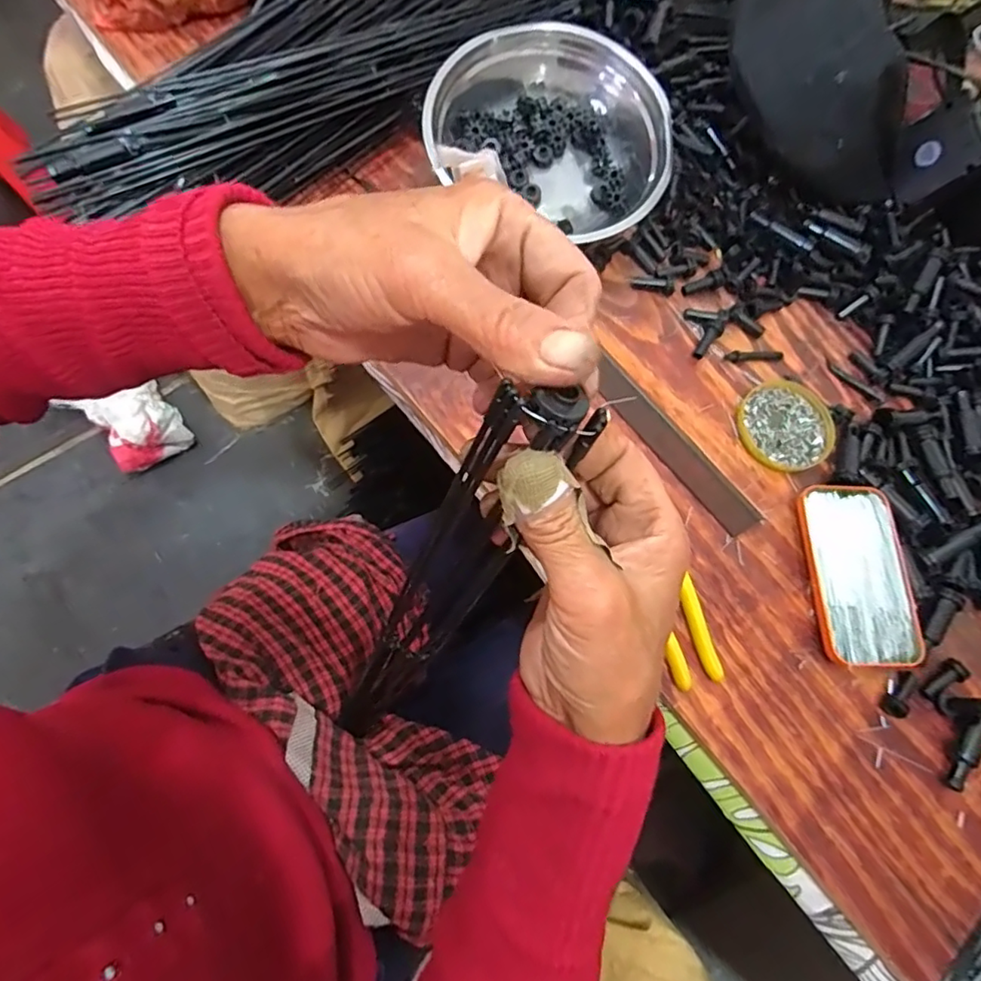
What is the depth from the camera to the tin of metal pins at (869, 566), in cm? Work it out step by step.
Edge pixels: (838, 485), (879, 667)
Actual size across the line of sight ≈ 15.1 cm
Size in the image = sqrt((879 - 838)^2 + (667 - 485)^2) = 187 px
Focal length ≈ 570 px
Distance from the camera = focal length * actual size / size in the image = 570 * 15.1 / 187 = 46.0 cm
